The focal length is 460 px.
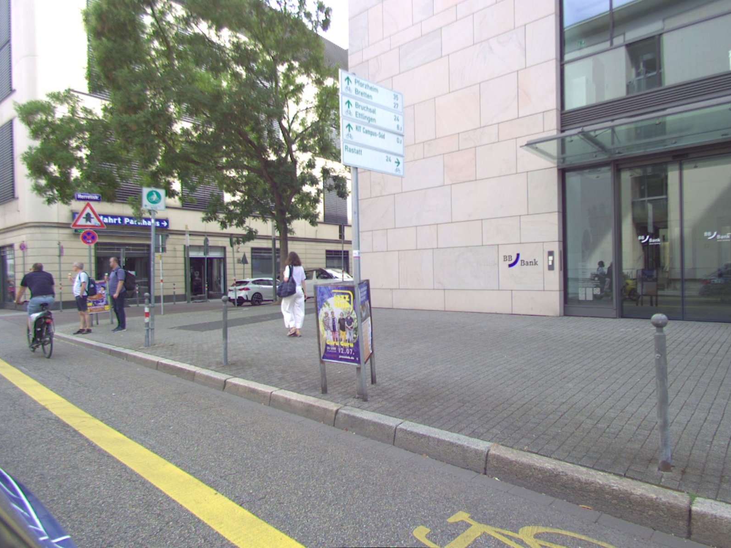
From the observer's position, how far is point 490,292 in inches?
451

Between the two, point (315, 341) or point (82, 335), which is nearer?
point (315, 341)

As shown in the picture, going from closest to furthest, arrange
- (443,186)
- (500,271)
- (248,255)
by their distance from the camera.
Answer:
(500,271), (443,186), (248,255)

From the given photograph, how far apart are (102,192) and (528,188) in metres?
13.2

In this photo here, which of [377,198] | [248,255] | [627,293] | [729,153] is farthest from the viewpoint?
[248,255]

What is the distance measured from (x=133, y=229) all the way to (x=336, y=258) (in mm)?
17644

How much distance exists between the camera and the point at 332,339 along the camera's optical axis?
345 inches

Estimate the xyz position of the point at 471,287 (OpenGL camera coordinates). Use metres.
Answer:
(2.79, -0.35, -11.82)

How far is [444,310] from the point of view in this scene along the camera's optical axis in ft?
40.8

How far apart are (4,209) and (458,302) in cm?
2617

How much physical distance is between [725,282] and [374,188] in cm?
911

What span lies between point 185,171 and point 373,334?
48.6 feet

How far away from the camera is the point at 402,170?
551 cm

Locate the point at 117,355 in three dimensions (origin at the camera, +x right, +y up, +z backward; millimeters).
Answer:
(-4828, -1537, -9115)

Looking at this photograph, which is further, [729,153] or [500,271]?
[500,271]

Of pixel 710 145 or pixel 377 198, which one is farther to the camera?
pixel 377 198

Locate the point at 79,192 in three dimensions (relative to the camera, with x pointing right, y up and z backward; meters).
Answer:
(-9.03, 2.52, -14.84)

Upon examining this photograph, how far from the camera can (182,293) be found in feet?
94.1

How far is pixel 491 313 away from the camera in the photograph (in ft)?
37.4

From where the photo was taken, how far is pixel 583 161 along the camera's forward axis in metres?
9.80

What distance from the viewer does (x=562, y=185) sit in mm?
10310

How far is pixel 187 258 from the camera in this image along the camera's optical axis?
27102 millimetres

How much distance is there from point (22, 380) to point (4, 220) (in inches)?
946
